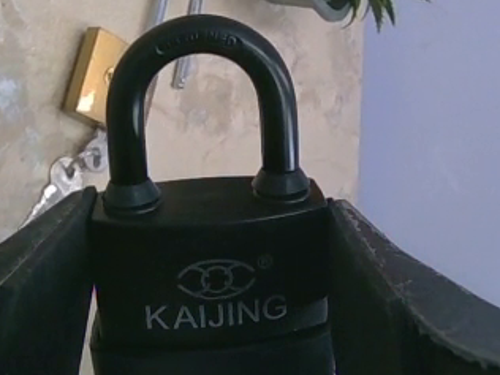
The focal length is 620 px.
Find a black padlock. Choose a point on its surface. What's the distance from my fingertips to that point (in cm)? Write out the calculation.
Where the fingertips would meet: pixel (210, 208), depth ≈ 14.8 cm
Black padlock: pixel (211, 266), depth ≈ 13.1 cm
Forward = object depth − fingertip depth = 13.1 − 14.8 = -1.7 cm
Right of the fingertips ≈ 0.1 cm
Down from the fingertips ≈ 1.0 cm
Total distance = √(forward² + right² + down²) = √((-1.7)² + 0.1² + 1.0²) = 2.0 cm
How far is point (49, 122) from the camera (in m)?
0.295
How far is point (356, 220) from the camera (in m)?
0.124
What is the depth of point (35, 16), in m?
0.285
